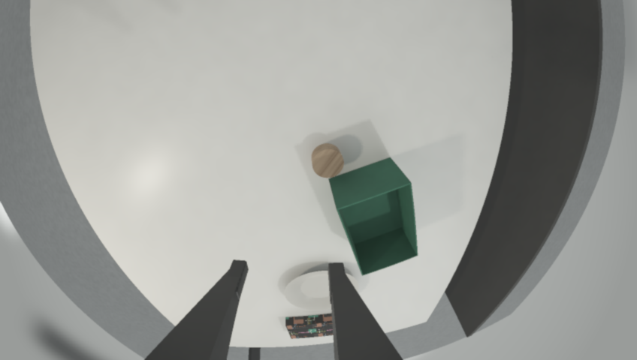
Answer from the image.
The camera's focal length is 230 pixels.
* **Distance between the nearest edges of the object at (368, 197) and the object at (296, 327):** 25.6cm
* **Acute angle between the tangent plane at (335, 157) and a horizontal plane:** 0 deg
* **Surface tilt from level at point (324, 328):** 0 deg
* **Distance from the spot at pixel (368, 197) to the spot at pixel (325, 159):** 7.2cm
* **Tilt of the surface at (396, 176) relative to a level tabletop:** 90 deg
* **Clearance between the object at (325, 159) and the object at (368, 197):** 1.2cm
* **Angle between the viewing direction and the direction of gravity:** 30 deg
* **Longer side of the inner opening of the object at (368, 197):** 14.0cm
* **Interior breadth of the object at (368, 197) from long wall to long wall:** 9.0cm
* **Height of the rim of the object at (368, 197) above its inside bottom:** 6.9cm
